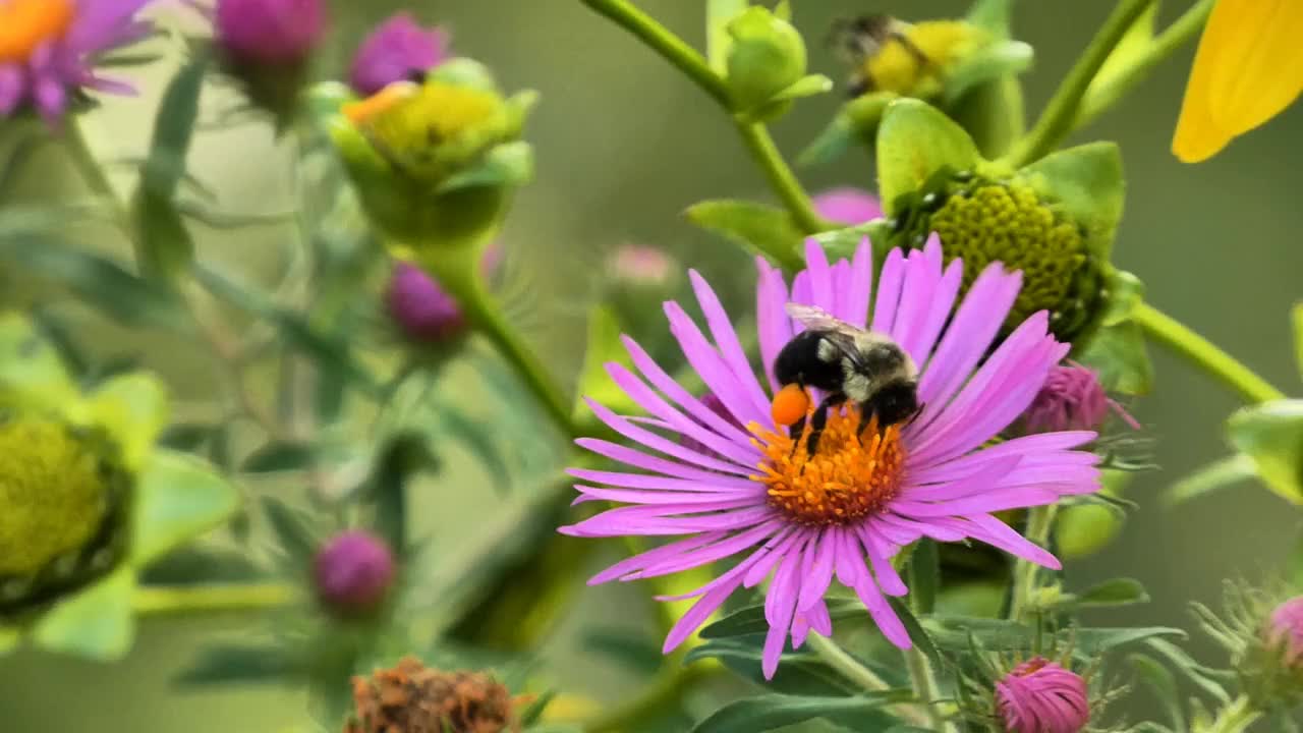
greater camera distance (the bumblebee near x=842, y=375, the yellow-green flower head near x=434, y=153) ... The yellow-green flower head.
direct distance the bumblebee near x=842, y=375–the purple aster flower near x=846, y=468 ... 0.8cm.
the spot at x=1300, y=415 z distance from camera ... 18.0cm.
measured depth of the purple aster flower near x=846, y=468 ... 17.5cm.
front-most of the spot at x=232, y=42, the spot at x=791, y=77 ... The spot at x=791, y=77.
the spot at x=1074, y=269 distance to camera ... 17.8cm.
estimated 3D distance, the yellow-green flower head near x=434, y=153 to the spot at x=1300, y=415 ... 8.2cm.
